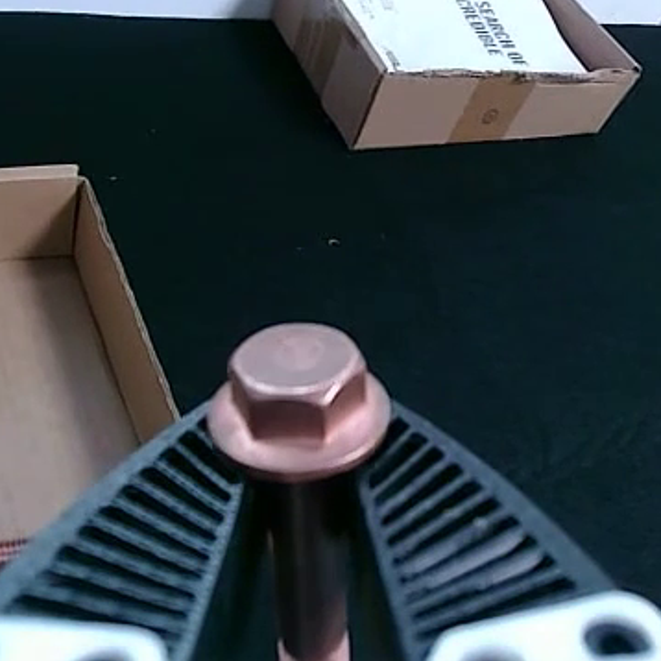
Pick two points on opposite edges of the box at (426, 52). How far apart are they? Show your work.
Actual size ≈ 26.1 cm
Edges: (286, 41), (637, 70)
Size in pixels = √((637 - 286)² + (70 - 41)²) = 352 px
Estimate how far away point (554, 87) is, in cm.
59.1
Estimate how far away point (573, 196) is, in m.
0.568
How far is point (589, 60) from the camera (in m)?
0.649
